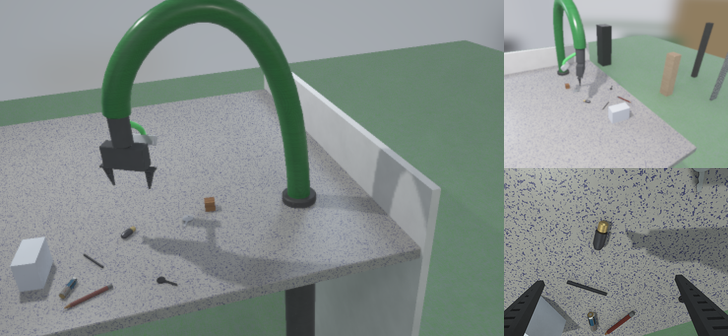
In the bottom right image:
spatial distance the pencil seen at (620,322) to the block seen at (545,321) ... 14.6 centimetres
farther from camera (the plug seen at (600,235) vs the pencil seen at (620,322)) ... the pencil
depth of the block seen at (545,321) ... 27.8 centimetres
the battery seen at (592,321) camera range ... 30.8 centimetres
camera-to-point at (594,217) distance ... 20.5 centimetres
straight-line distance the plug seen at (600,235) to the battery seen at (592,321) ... 19.7 centimetres
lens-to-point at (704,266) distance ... 24.7 centimetres
